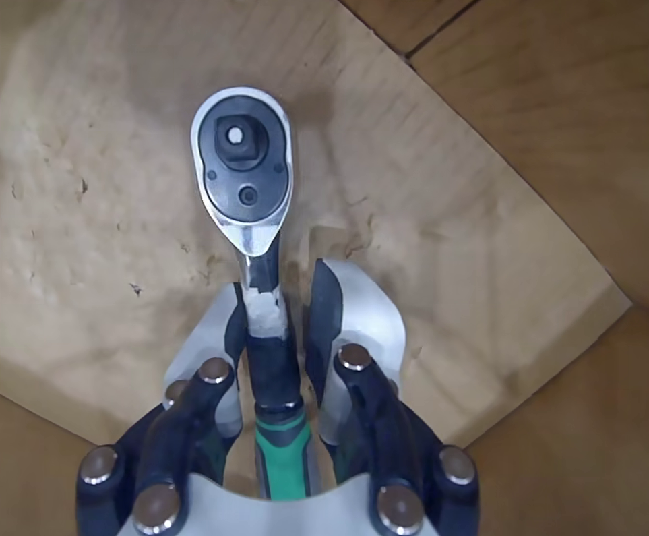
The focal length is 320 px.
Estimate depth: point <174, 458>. 2.5 inches
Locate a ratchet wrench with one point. <244, 166>
